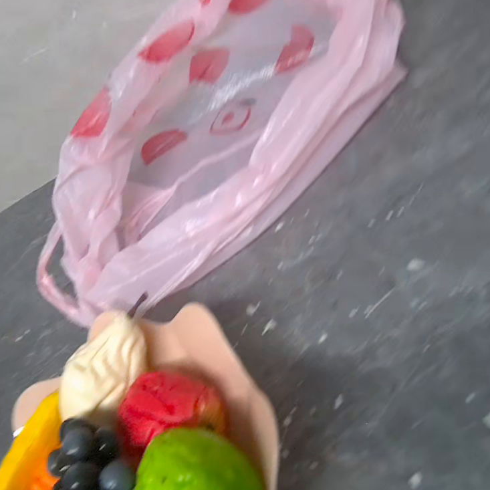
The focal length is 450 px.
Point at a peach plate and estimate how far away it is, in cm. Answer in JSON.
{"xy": [189, 345], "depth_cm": 30.6}
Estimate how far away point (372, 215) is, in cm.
34.6
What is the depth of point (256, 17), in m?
0.452
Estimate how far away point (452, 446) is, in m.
0.247
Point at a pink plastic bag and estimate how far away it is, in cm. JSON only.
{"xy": [261, 72], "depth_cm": 51.1}
